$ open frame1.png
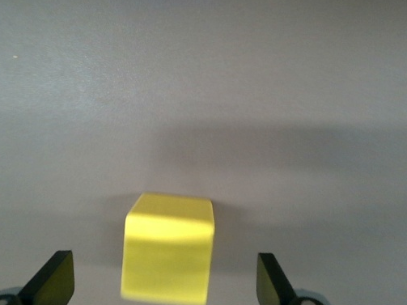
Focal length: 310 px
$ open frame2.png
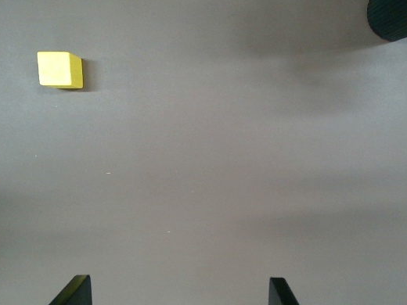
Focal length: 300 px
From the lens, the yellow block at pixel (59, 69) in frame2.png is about 45.5 cm away.
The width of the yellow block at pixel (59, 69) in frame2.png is 6.5 cm.
